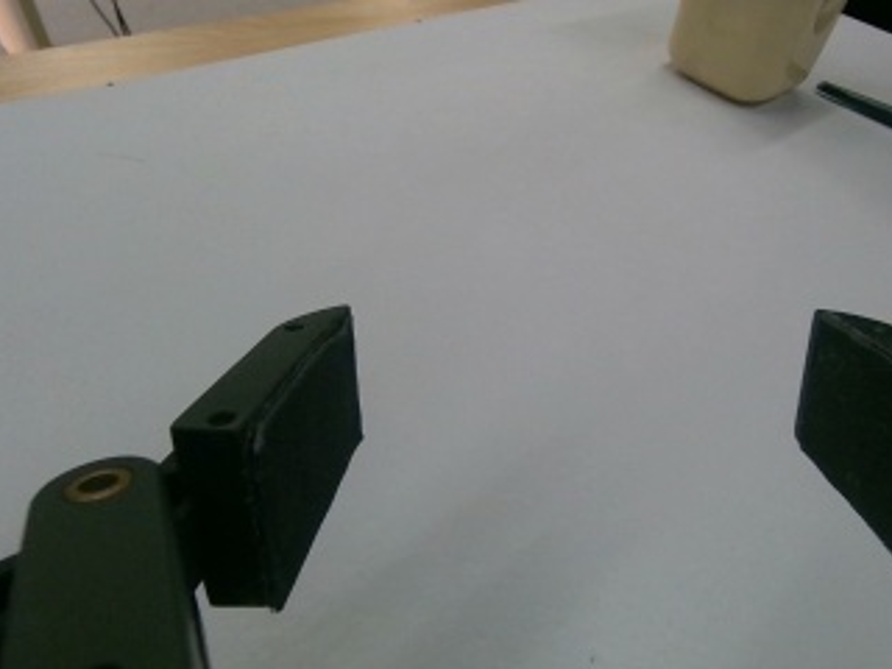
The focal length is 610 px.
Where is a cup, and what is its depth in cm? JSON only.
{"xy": [751, 48], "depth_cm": 37.0}
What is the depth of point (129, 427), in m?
0.176
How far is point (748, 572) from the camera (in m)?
0.175
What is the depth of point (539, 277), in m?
0.251
